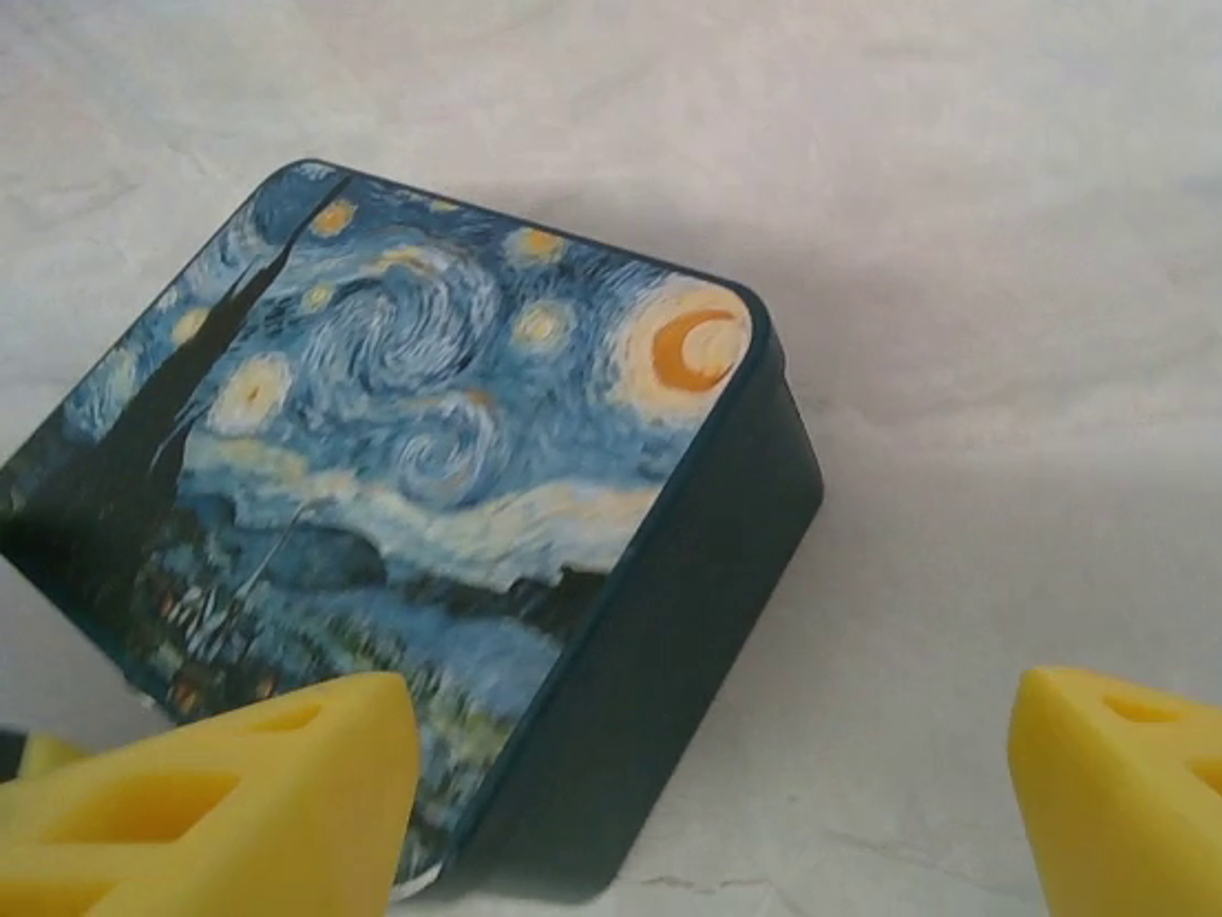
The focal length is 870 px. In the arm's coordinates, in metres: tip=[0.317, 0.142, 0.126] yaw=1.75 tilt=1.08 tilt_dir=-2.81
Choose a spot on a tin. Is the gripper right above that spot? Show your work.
Tin: at (420, 500)
Spot straight below the gripper: (860, 848)
Error right in the image ≈ -0.070 m
Error up in the image ≈ 0.055 m
Image right, in the arm's axes = (cos(yaw), sin(yaw)) = (cos(1.75), sin(1.75)) = (-0.178, 0.984)
Image up, in the arm's axes = (-sin(yaw), cos(yaw)) = (-0.984, -0.178)
Move = error right * image right + error up * image up = -0.070 * (-0.178, 0.984) + 0.055 * (-0.984, -0.178) = (-0.042, -0.079) m
Target = tip + move = (0.317, 0.142) + (-0.042, -0.079) = (0.275, 0.063) m
Length of the move = sqrt((-0.042)^2 + (-0.079)^2) = 0.089 m
Lined up (within 0.02 m)? 0.089 >= 0.02, so no
